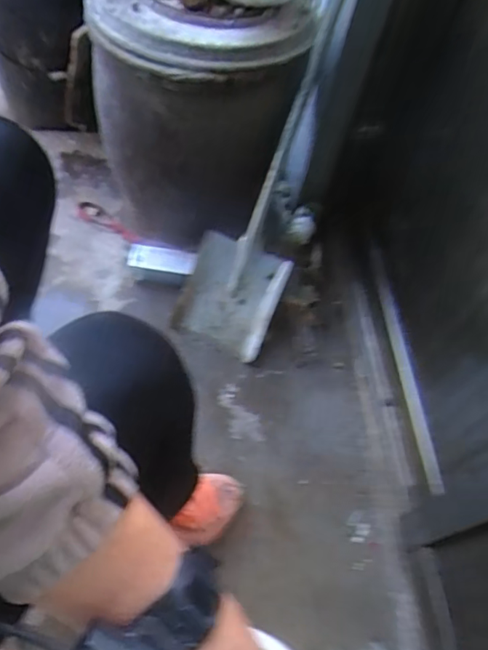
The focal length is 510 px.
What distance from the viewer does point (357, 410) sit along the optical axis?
0.78 m

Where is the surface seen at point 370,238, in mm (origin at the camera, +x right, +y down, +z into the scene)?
(204, -140, 853)

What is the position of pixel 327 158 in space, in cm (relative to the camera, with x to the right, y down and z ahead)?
(13.7, -27.7, 86.6)

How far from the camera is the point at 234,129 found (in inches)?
26.57

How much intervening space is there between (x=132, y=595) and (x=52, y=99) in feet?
3.38

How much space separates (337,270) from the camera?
875 mm

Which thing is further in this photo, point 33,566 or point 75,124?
point 75,124

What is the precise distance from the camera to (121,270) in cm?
86.9

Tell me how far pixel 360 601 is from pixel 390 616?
3.8cm

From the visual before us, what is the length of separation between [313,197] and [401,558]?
1.910ft

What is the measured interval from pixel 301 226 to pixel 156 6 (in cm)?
41.5

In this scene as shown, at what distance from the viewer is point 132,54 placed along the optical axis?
0.61m

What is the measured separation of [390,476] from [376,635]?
0.20 m

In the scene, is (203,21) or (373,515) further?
(373,515)

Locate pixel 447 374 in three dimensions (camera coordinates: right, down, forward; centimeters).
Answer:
(24.7, 6.0, 64.4)

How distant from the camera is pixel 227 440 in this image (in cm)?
75.0

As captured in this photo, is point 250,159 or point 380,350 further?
point 380,350

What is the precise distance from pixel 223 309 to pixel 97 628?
0.61m

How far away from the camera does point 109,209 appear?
3.136 ft

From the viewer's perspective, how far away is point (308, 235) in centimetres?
91.6

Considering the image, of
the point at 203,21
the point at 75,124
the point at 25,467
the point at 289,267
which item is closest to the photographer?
the point at 25,467

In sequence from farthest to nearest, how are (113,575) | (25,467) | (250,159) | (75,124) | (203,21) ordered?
(75,124)
(250,159)
(203,21)
(113,575)
(25,467)

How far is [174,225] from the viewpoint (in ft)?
2.71
